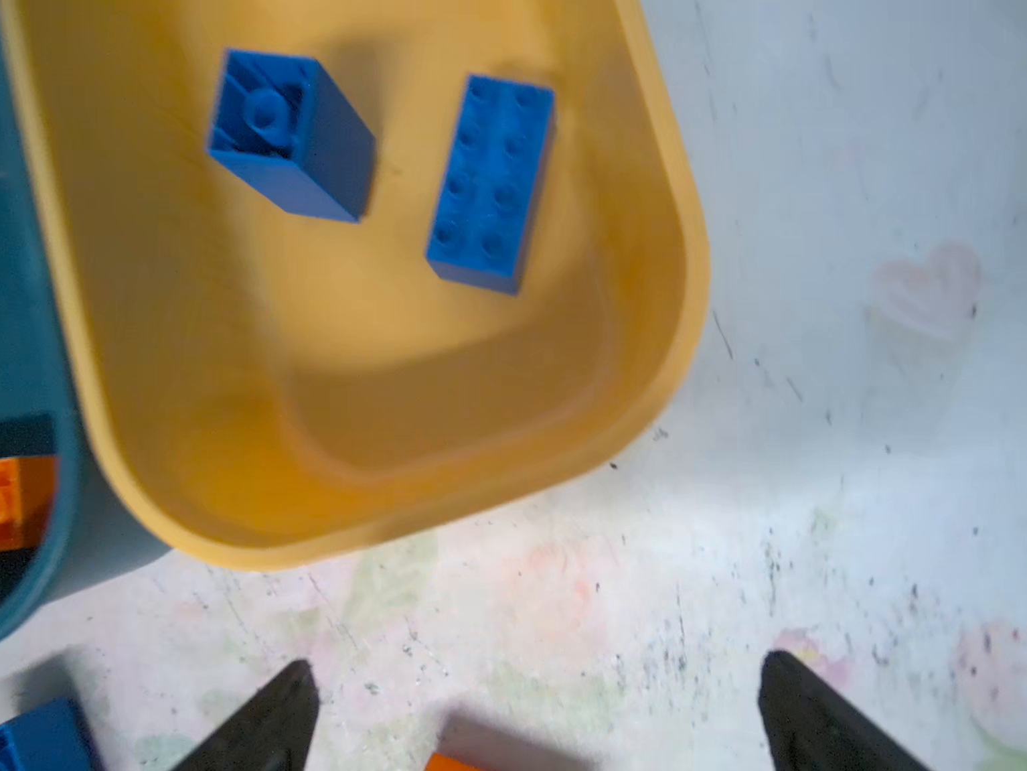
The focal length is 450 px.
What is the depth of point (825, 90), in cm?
16.8
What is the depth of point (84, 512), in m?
0.12
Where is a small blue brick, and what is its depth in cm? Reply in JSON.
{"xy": [292, 138], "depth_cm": 14.6}
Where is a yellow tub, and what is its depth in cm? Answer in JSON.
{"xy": [324, 400], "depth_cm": 17.7}
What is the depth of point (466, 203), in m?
0.15
